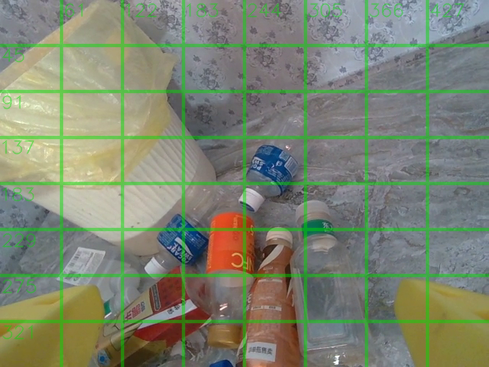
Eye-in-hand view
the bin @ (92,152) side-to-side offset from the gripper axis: left: 16.7 cm
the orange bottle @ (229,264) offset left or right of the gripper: left: 1.8 cm
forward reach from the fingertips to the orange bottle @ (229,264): 20.0 cm
